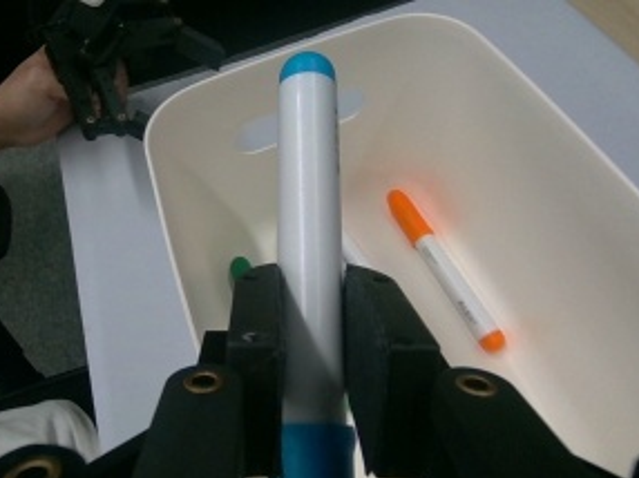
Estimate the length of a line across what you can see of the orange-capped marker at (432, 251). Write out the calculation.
Physical size ~ 13.3 cm
Edge pixels: (391, 191), (499, 350)
Apparent size = sqrt((499 - 391)**2 + (350 - 191)**2) = 192 px
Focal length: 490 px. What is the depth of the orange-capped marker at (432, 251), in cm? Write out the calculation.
Distance = focal length * physical size / apparent size = 490 * 13.3 / 192 = 33.9 cm
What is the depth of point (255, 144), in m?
0.311
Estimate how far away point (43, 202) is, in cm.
134.1
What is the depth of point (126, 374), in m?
0.337
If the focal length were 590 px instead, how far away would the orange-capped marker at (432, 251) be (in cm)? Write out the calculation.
Distance = focal length * physical size / apparent size = 590 * 13.3 / 192 = 40.9 cm
